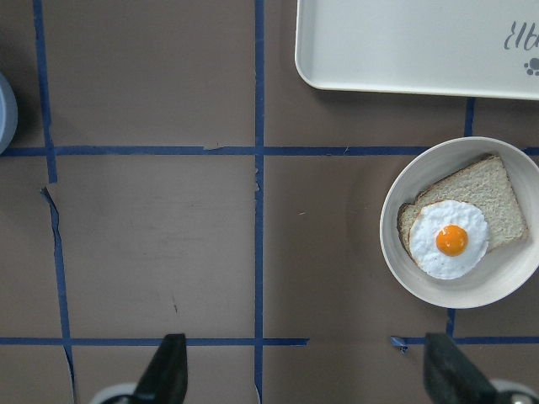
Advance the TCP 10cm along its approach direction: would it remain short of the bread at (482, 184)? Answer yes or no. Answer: yes
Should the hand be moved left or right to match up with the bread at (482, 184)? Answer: right
